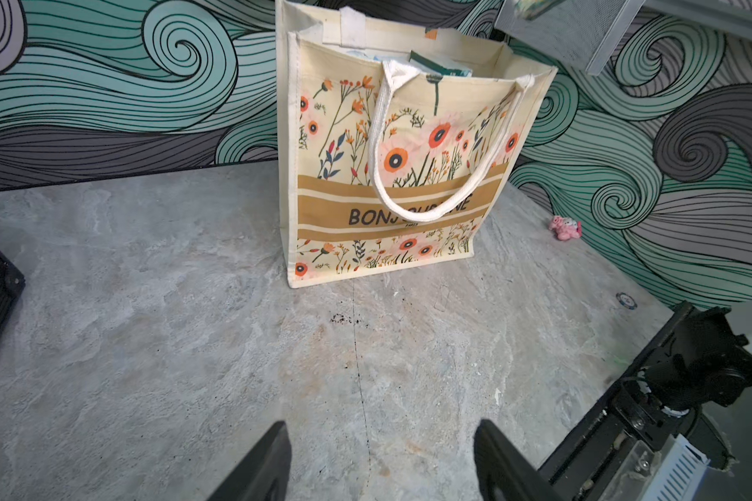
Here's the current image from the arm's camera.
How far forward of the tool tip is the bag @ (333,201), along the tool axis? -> ~30 centimetres.
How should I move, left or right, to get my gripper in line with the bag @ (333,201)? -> Left.
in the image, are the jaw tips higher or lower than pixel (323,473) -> Higher.
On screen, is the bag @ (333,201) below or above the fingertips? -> Above.
